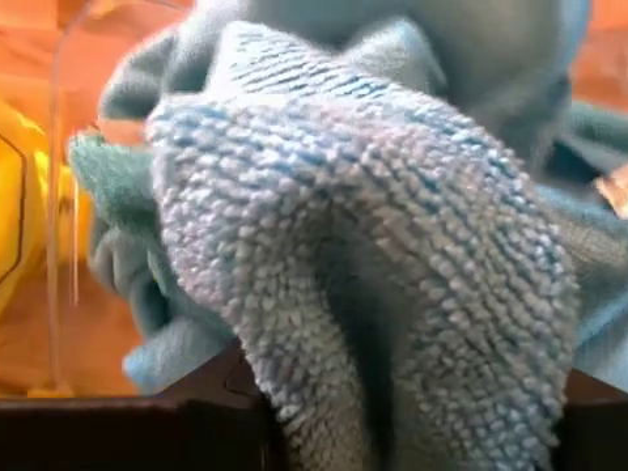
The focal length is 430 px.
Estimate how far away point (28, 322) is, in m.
0.292
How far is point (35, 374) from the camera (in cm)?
29.6
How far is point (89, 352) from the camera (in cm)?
28.7
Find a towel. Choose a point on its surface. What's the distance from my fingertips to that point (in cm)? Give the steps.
Where the fingertips would meet: at (369, 309), depth ≈ 10.9 cm
Towel: at (360, 237), depth ≈ 5.7 cm
Ahead = object depth − fingertip depth = 5.7 − 10.9 = -5.2 cm
Right of the fingertips ≈ -0.6 cm
Down from the fingertips ≈ -1.8 cm
Distance = √(ahead² + right² + down²) = √((-5.2)² + (-0.6)² + (-1.8)²) = 5.5 cm
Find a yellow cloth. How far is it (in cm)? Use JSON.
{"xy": [4, 141], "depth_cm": 18.9}
